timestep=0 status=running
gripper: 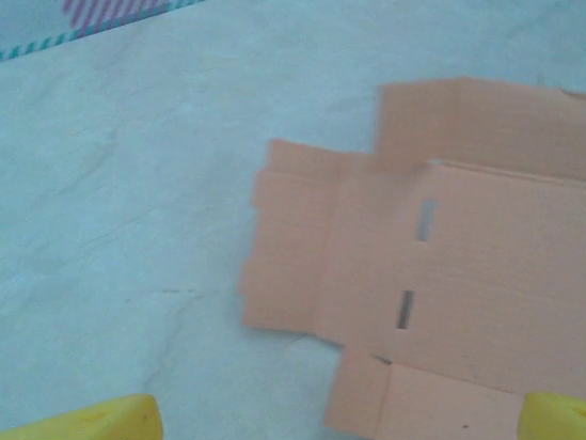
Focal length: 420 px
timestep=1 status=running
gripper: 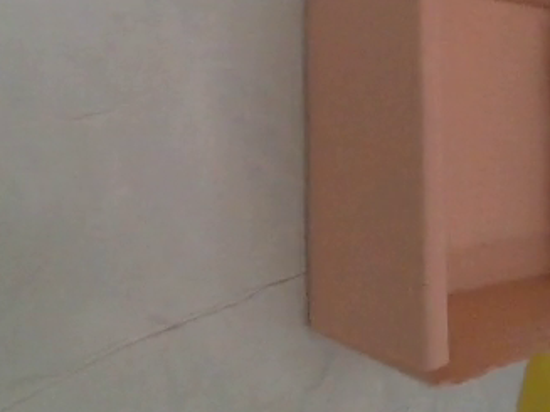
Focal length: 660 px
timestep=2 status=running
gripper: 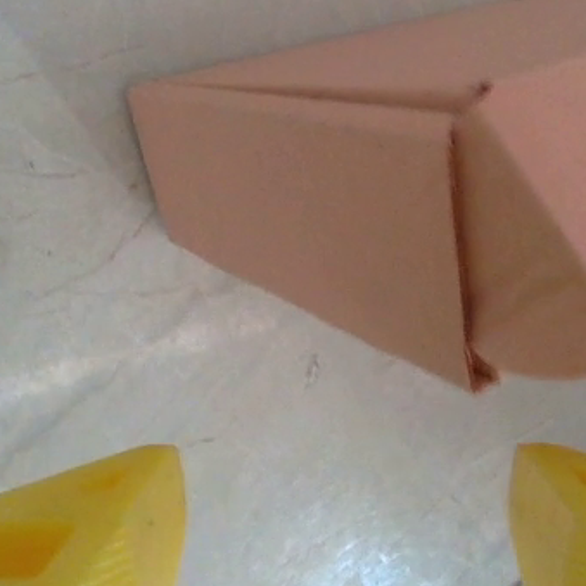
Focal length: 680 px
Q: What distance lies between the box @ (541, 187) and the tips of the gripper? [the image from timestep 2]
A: approx. 0.047 meters
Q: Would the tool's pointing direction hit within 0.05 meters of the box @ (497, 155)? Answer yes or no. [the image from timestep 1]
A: no
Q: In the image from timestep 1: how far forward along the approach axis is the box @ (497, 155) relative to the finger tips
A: approx. 0.133 meters
